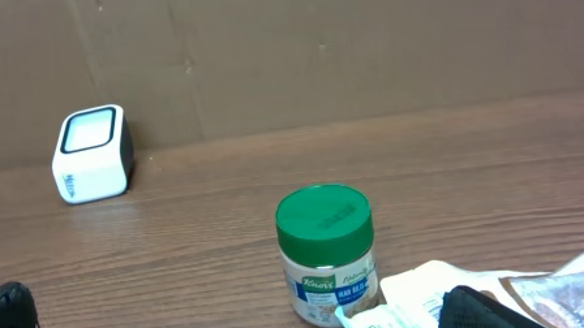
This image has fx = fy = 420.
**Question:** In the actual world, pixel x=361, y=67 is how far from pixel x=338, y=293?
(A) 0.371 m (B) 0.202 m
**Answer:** A

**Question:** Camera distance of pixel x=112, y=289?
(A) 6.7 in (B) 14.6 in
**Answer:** B

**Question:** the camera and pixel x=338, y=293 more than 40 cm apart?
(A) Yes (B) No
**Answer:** B

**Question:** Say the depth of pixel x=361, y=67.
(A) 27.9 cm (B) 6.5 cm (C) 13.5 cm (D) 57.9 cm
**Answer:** D

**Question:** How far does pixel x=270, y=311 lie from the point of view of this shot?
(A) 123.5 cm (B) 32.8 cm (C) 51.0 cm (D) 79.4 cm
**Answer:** B

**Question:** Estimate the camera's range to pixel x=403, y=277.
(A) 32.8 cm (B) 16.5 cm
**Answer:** A

